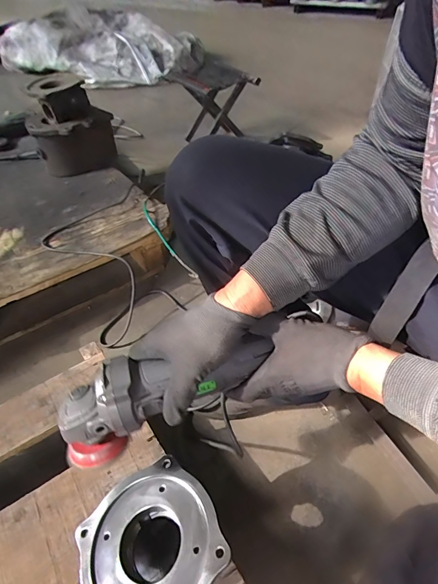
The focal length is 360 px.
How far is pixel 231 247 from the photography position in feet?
1.411

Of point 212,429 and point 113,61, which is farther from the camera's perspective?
point 113,61

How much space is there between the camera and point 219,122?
1325mm

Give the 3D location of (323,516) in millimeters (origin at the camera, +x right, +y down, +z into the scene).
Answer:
(165, 357, 575)

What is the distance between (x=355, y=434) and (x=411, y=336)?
326 millimetres

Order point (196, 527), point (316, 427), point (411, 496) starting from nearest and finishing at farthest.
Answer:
point (196, 527) < point (411, 496) < point (316, 427)

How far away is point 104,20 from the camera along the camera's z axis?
161.4cm

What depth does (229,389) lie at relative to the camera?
0.405 m

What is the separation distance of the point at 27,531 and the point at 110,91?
176.3 centimetres

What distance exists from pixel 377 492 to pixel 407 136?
0.547 meters

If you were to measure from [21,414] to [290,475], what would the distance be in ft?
1.530

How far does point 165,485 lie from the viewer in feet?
1.446

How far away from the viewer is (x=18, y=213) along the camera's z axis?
988mm

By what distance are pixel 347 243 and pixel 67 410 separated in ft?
1.106

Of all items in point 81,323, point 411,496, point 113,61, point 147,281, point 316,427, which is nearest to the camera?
point 411,496

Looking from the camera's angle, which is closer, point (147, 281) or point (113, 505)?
point (113, 505)

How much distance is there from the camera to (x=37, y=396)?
62.1 centimetres

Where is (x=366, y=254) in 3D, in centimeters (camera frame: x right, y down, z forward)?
(15.6, -3.9, 38.3)

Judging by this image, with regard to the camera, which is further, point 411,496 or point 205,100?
point 205,100

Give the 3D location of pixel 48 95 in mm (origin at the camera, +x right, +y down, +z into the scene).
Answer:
(-462, -534, 981)

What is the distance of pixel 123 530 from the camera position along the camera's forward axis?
0.420 metres

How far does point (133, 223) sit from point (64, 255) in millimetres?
187

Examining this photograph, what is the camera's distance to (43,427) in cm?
58.4
